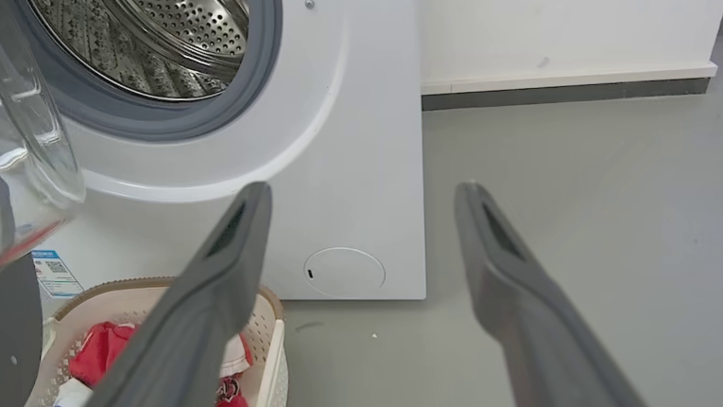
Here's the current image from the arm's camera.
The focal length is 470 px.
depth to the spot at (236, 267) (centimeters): 8.6
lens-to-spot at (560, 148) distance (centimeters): 97.5
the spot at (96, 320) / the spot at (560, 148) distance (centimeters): 88.4
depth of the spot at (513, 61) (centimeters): 105.2
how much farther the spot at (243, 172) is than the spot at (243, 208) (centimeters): 46.3
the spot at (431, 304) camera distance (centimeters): 71.5
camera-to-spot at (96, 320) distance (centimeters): 60.4
